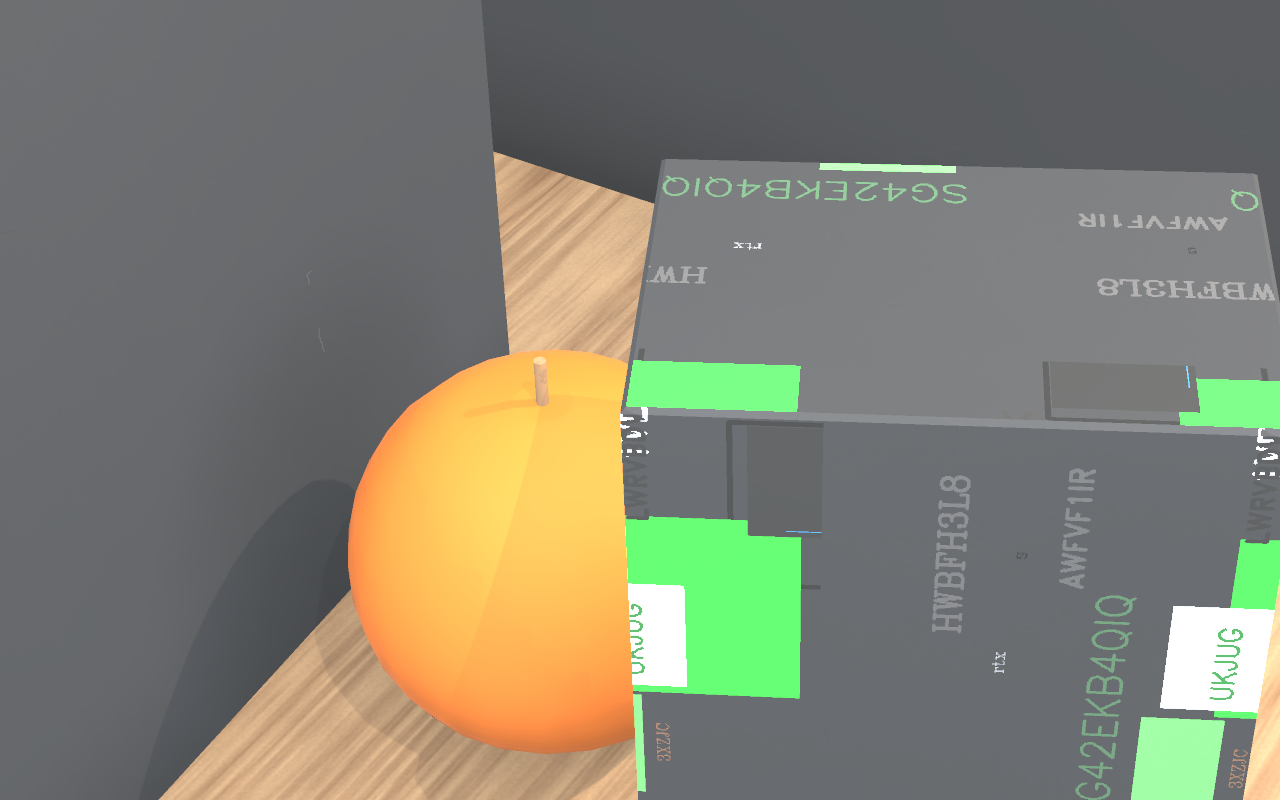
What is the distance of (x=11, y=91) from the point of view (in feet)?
1.35

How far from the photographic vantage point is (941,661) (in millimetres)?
371

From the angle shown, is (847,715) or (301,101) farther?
(301,101)

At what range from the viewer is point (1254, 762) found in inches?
20.20

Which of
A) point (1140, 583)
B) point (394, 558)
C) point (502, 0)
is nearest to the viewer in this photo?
point (1140, 583)

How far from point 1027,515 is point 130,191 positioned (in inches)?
7.18

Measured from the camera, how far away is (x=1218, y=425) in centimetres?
34.1

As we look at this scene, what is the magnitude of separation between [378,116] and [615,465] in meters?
0.09

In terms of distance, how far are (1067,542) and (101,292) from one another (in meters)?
0.19

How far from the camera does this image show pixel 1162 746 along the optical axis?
1.239ft

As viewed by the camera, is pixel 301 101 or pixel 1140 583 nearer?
pixel 1140 583

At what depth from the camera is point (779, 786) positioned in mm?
391

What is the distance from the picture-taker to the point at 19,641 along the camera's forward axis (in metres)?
0.46

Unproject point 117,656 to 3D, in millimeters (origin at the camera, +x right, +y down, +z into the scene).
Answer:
(-101, 50, 487)

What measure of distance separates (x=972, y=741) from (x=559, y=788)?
0.15 m

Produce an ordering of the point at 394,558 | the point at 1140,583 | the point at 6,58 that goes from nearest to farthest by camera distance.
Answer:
the point at 1140,583 → the point at 6,58 → the point at 394,558

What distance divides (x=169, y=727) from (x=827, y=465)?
0.21 m

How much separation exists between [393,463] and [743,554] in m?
0.15

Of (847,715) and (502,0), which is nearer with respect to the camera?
(847,715)

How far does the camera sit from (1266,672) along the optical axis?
533 millimetres

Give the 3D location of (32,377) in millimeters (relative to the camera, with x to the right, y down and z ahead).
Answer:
(-106, -4, 439)

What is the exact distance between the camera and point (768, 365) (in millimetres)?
354

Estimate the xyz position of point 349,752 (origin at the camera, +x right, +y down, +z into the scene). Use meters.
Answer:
(-0.060, 0.073, 0.523)
